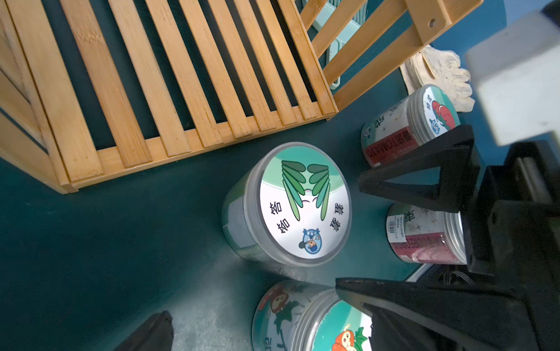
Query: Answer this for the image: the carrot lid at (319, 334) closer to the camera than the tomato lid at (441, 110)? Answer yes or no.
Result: yes
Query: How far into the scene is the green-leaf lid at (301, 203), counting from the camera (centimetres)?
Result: About 15.3 cm.
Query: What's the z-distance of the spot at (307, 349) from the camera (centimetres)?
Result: Maybe 13.1 cm.
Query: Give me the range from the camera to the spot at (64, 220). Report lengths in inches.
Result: Somewhere near 6.0 in.
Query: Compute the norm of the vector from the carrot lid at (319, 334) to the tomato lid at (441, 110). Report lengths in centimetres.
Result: I get 27.3 cm.
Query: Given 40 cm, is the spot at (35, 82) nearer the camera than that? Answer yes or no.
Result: yes
